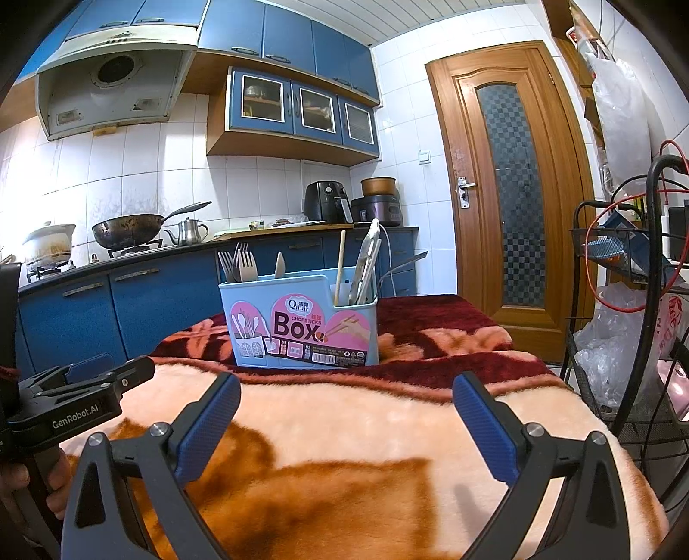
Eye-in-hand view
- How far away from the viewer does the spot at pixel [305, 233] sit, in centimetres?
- 103.8cm
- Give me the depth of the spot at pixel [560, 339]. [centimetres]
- 107.5cm
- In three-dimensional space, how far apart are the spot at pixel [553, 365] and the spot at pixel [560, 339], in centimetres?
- 16.3cm
